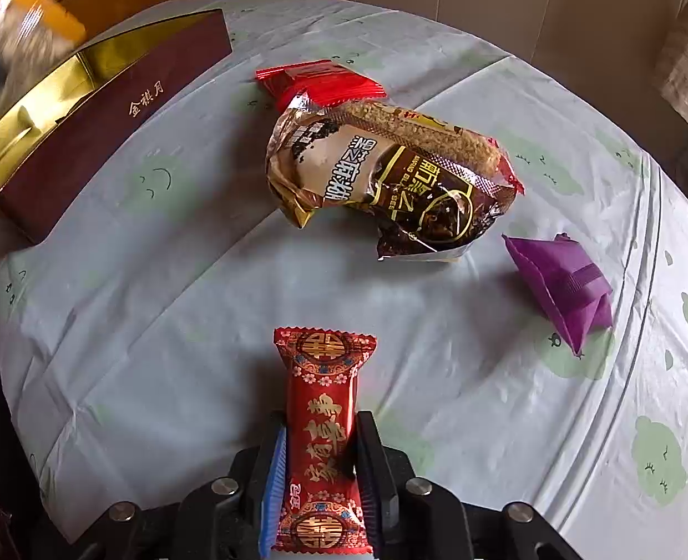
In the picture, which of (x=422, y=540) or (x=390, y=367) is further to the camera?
(x=390, y=367)

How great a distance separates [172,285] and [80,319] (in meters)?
0.058

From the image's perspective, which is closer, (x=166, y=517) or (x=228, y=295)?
(x=166, y=517)

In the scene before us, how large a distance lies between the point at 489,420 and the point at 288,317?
9.3 centimetres

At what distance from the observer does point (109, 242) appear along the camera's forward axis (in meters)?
0.160

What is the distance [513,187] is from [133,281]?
0.196 m

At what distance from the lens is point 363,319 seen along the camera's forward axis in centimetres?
13.9

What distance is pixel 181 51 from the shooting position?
8.72 inches

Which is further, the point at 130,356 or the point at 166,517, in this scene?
the point at 130,356

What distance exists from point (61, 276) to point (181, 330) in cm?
10.0

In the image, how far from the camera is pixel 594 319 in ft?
0.413

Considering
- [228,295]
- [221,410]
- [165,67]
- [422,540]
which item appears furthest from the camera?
[165,67]

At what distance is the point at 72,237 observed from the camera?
0.539 ft

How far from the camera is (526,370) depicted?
130 millimetres

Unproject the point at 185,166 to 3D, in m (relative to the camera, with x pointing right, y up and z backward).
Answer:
(-0.095, 0.073, -0.187)

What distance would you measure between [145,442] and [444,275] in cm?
14.8

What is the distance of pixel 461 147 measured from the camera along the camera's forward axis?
15.9cm

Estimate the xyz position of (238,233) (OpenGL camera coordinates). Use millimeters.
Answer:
(-50, 24, -159)

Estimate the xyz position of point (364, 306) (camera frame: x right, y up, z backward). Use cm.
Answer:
(0.8, -1.1, -14.2)

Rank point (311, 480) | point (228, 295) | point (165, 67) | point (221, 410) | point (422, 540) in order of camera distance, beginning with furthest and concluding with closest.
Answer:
point (165, 67), point (228, 295), point (221, 410), point (311, 480), point (422, 540)

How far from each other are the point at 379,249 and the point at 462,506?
10.1cm

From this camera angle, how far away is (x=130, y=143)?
20.8 cm

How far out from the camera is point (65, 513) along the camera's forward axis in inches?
3.46
